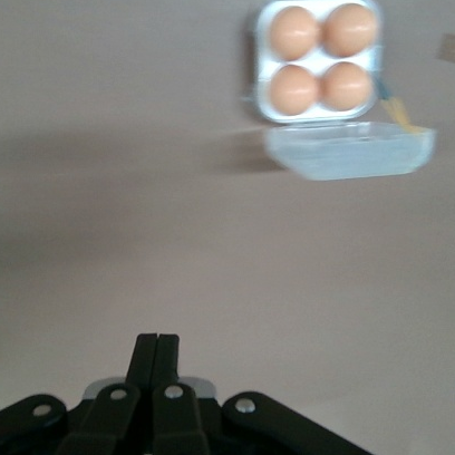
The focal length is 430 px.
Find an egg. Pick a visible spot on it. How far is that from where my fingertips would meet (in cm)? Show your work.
Where the fingertips would meet: at (158, 358), depth ≈ 16.4 cm
Egg: at (351, 23), depth ≈ 33.1 cm
Ahead = object depth - fingertip depth = 33.1 - 16.4 = 16.7 cm
Right of the fingertips ≈ 13.9 cm
Down from the fingertips ≈ -19.5 cm
Straight-line distance = √(ahead² + right² + down²) = √(16.7² + 13.9² + (-19.5)²) = 29.2 cm
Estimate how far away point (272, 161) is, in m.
0.416
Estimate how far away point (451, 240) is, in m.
0.469
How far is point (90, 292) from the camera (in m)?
0.440
